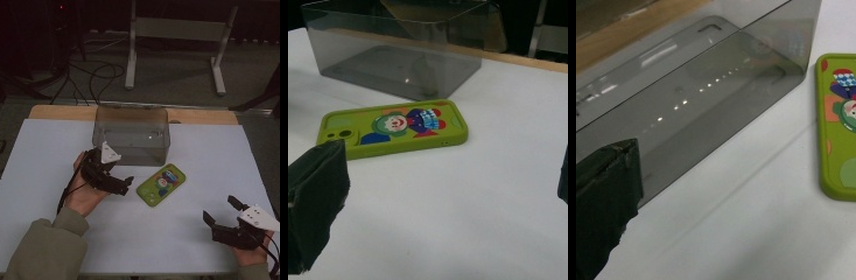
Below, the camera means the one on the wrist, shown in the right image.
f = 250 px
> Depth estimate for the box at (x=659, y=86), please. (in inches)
The box at (x=659, y=86) sits about 5.5 inches away.
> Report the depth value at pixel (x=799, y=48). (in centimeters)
20.4 centimeters from the camera.
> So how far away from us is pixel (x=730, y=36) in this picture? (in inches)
Depth: 5.9 inches.
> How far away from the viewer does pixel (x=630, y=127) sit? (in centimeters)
Estimated at 14.5 centimeters.
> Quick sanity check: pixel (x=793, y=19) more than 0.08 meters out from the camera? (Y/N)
Y.
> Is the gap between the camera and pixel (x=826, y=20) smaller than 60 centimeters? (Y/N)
Y.
